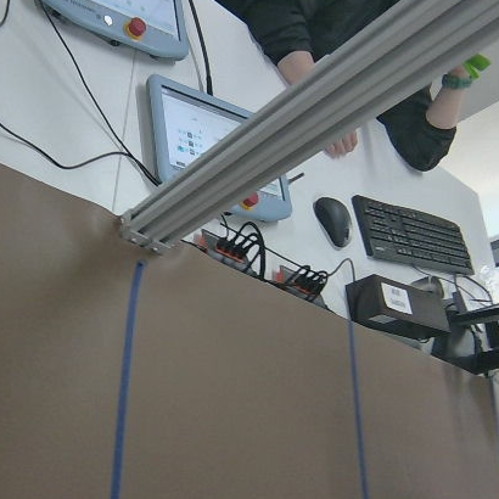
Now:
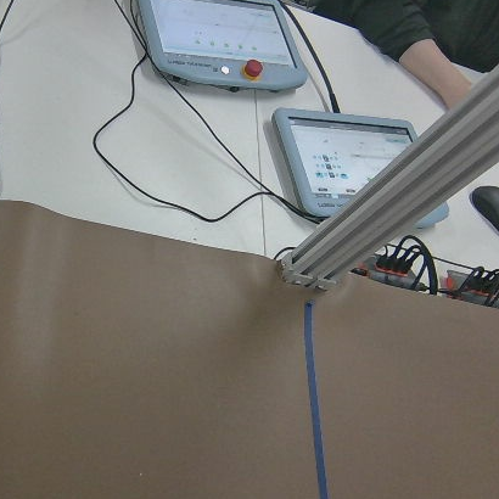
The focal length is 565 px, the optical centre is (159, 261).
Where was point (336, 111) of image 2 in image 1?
[209, 93]
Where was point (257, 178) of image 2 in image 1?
[119, 137]
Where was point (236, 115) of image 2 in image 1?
[111, 69]
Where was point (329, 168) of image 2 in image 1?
[191, 145]
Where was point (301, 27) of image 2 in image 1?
[193, 3]
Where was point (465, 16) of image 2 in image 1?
[342, 40]
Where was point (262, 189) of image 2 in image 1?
[122, 149]
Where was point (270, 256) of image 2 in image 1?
[116, 213]
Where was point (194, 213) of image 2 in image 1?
[46, 155]
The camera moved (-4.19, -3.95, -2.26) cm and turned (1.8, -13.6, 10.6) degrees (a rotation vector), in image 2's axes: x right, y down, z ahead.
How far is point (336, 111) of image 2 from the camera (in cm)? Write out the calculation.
Match in image 1: (209, 93)
Lens distortion: small
Corrected for the turn = (209, 93) rotated by (-1.8, 13.6, -10.6) degrees = (316, 86)
Shift in y = 86 - 111 = -25 px
Pixels from centre = 86 - 261 = -175 px
Depth = (focal length × move down - pixels from centre × move ahead) / shift = (565 × (-3.95) - (-175) × (-2.26)) / (-25) = (-2231.75 - 395.5) / (-25) = -2627.25 / (-25) = 105.1 cm
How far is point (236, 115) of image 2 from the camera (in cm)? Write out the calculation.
Match in image 1: (111, 69)
Lens distortion: small
Corrected for the turn = (111, 69) rotated by (-1.8, 13.6, -10.6) degrees = (212, 88)
Shift in y = 88 - 115 = -27 px
Pixels from centre = 88 - 261 = -173 px
Depth = (focal length × move down - pixels from centre × move ahead) / shift = (565 × (-3.95) - (-173) × (-2.26)) / (-27) = (-2231.75 - 390.98) / (-27) = -2622.73 / (-27) = 97.1 cm
